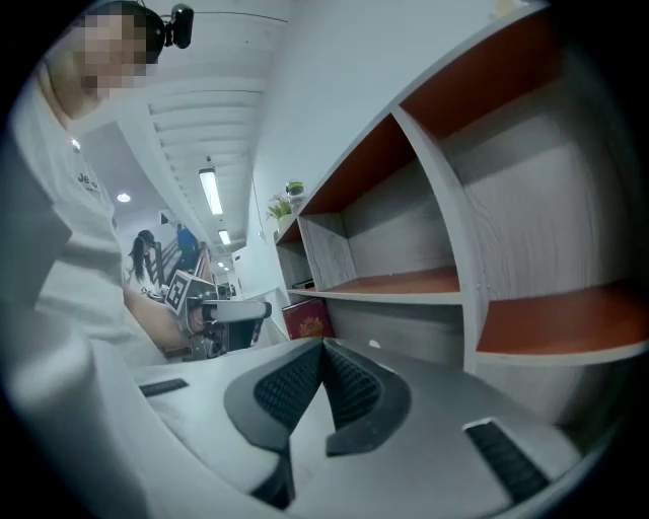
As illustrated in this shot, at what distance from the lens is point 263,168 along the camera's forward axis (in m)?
1.102

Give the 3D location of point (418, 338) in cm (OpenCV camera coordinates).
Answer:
(21.1, 18.1, 29.3)

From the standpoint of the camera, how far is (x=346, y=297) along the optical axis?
27.4 cm

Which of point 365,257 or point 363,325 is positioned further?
point 363,325

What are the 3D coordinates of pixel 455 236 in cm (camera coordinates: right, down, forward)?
(11.2, -1.9, 10.7)

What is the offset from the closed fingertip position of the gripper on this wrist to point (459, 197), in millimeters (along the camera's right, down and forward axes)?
(150, -118, 18)

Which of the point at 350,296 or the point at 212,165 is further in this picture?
the point at 212,165

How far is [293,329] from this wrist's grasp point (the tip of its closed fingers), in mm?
517

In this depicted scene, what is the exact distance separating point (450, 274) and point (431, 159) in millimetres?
164

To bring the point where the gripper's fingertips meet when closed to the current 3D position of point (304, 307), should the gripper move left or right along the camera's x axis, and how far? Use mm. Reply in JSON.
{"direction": "left", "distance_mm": 74}

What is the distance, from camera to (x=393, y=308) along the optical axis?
1.121 ft

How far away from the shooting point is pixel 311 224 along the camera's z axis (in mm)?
389

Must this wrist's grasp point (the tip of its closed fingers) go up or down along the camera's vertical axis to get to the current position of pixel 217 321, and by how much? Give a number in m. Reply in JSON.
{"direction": "down", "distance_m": 0.041}

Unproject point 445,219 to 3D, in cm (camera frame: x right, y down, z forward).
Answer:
(10.4, -3.4, 11.0)

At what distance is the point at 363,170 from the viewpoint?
9.59 inches

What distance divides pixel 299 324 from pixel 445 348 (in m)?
0.486

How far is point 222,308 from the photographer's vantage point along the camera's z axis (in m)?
0.192

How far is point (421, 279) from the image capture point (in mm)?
214

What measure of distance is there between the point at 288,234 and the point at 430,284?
46.3 centimetres

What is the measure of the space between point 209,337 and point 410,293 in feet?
1.000

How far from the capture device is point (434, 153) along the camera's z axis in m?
0.114

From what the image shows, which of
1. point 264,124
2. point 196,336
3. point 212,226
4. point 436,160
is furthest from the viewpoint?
point 212,226

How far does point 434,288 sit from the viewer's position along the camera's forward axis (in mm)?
154

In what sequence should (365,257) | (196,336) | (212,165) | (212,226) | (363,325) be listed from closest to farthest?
(196,336) < (365,257) < (363,325) < (212,165) < (212,226)

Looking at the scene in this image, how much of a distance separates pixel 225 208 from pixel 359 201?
333.8 centimetres

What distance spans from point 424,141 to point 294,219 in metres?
0.345

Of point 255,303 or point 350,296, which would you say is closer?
point 255,303
